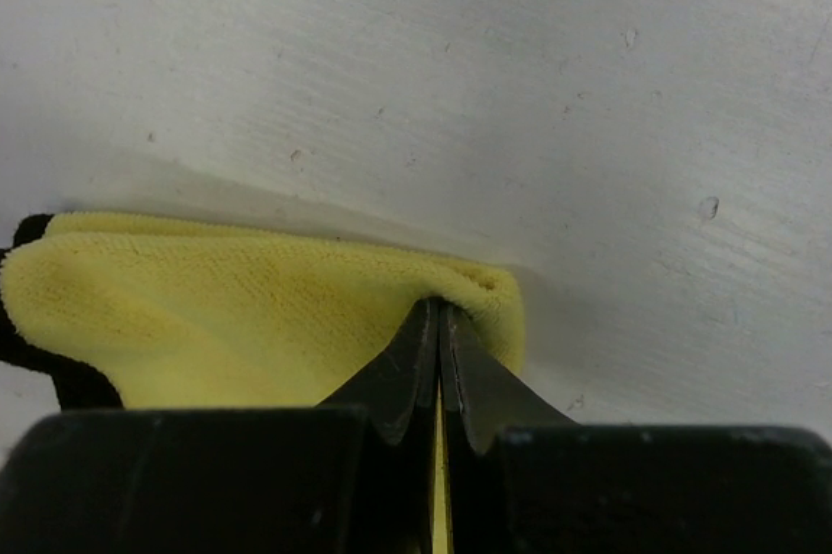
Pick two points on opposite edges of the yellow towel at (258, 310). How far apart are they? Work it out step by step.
Real size ≈ 12.8 cm
Opposite edges: (6, 310), (521, 310)
Apparent size = 521 − 6 = 515 px
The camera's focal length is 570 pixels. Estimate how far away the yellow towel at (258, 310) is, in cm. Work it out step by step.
Distance = focal length × real size / apparent size = 570 × 12.8 / 515 = 14.2 cm
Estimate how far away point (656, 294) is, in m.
0.139
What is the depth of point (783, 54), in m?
0.110
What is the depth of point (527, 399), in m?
0.085
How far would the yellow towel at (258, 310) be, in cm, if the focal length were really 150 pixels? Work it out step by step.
Distance = focal length × real size / apparent size = 150 × 12.8 / 515 = 3.7 cm
